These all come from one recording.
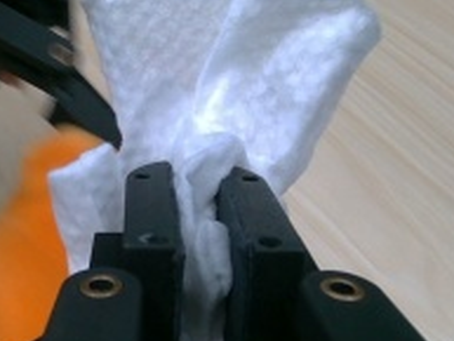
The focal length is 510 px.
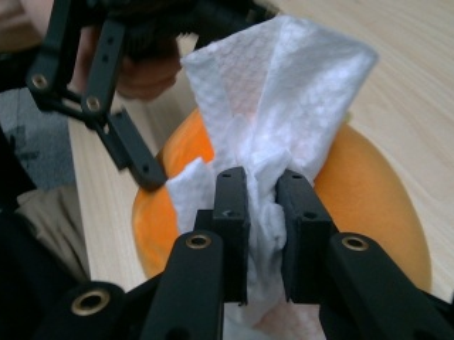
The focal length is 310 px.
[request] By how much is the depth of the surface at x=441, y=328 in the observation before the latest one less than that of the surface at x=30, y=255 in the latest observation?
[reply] 2.6 inches
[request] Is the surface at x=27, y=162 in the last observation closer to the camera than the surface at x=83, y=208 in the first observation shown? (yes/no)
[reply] no
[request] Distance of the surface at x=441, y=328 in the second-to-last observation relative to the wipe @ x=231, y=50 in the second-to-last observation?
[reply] roughly 6.5 inches
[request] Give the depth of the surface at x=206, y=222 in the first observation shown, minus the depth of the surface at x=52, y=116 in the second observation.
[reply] -48.7 inches
